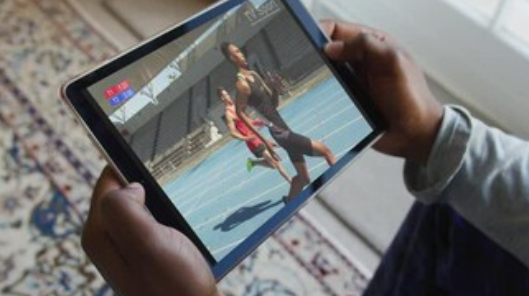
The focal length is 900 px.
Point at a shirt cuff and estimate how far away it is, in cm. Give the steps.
Position in the image: (440, 157)
Edges: (417, 198), (465, 109)
Size in the image = √((465 − 417)² + (198 − 109)²) = 101 px
True size ≈ 8.3 cm
Distance = focal length × true size / size in the image = 900 × 8.3 / 101 = 74.0 cm
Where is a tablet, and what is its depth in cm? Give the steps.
Position in the image: (226, 119)
Edges: (98, 145), (361, 92)
Size in the image = √((361 − 98)² + (145 − 92)²) = 268 px
True size ≈ 20.8 cm
Distance = focal length × true size / size in the image = 900 × 20.8 / 268 = 69.9 cm
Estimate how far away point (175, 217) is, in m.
0.654
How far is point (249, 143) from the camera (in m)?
0.701
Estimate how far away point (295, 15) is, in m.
0.750
